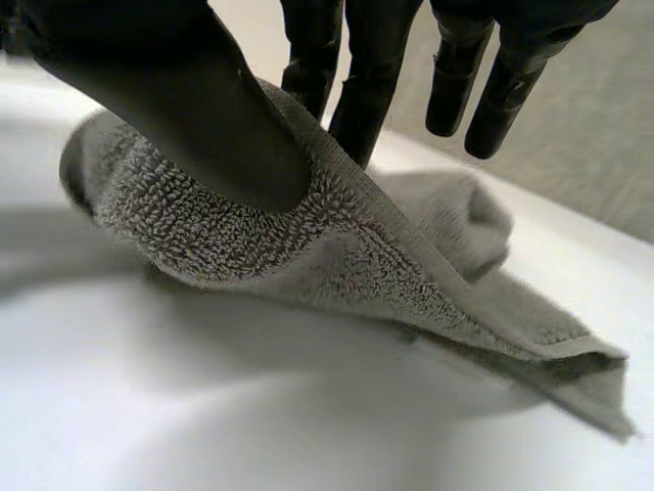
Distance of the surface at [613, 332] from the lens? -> 30.7 centimeters.
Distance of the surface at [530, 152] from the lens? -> 63.1 centimeters.
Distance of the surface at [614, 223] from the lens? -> 55.1 centimeters.
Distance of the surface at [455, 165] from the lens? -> 70.3 centimeters.
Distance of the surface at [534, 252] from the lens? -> 42.2 centimeters.
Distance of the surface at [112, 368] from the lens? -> 18.2 centimeters.
